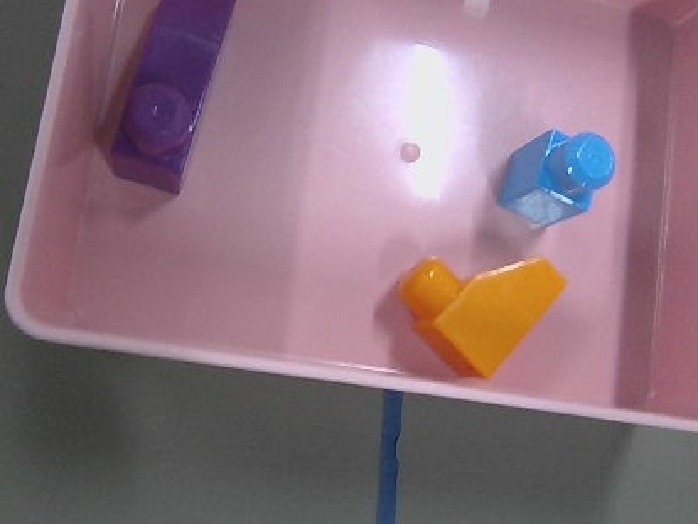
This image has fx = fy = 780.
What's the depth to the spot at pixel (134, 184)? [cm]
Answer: Somewhere near 36.2 centimetres.
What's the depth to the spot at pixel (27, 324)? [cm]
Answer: Somewhere near 25.6 centimetres.
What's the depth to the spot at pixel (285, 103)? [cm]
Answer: Somewhere near 38.9 centimetres.
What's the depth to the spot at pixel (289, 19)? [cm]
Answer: Somewhere near 39.6 centimetres.
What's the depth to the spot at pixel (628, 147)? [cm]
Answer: Somewhere near 44.1 centimetres.
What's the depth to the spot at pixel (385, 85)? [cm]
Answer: Somewhere near 40.6 centimetres.
